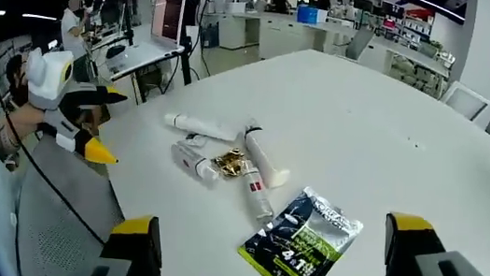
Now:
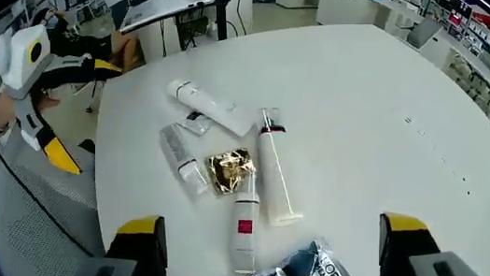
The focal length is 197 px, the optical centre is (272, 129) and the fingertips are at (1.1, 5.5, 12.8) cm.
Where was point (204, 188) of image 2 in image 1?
[216, 176]
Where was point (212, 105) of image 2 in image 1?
[204, 125]
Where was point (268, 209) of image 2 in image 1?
[264, 178]
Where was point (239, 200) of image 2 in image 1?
[246, 172]
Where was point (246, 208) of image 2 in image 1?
[253, 175]
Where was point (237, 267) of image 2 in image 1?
[258, 213]
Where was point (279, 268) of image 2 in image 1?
[287, 214]
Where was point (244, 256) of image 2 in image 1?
[261, 204]
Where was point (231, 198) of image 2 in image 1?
[238, 178]
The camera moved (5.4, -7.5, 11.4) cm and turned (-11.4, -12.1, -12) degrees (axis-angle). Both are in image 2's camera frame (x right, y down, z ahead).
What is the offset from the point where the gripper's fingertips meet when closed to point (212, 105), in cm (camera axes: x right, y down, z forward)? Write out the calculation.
Same point in image 1: (204, 125)
Lens distortion: small
Corrected for the turn = (204, 125) rotated by (11.4, 12.1, 12) degrees = (253, 77)
Parallax in x = 253 − 212 = 41 px
Pixels from centre = 253 − 272 = -19 px
Depth = (focal length × move right − pixels from centre × move ahead) / parallax = (197 × 5.4 − (-19) × 11.4) / 41 = (1063.8 − (-216.6)) / 41 = 1280.4 / 41 = 31.2 cm
Right of the camera ≈ -9.9 cm
Down from the camera ≈ -4.0 cm
Offset = (right, down, depth) − fingertips = (-9.9, -4.0, 31.2) − (1.1, 5.5, 12.8) = (-11.0, -9.5, 18.4) cm
Would closing now pinch that exact spot? no
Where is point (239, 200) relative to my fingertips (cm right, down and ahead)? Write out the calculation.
Same point in image 1: (246, 172)
Lens distortion: small
Corrected for the turn = (246, 172) rotated by (11.4, 12.1, 12) degrees = (284, 130)
Parallax in y = 130 − 200 = -70 px
Pixels from centre = 130 − 129 = 1 px
Depth = (focal length × move down − pixels from centre × move ahead) / parallax = (197 × (-7.5) − 1 × 11.4) / (-70) = (-1477.5 − 11.4) / (-70) = -1488.9 / (-70) = 21.3 cm
Right of the camera ≈ -3.8 cm
Down from the camera ≈ 8.1 cm
Offset = (right, down, depth) − fingertips = (-3.8, 8.1, 21.3) − (1.1, 5.5, 12.8) = (-4.9, 2.6, 8.5) cm
Would closing now pinch that exact spot? no
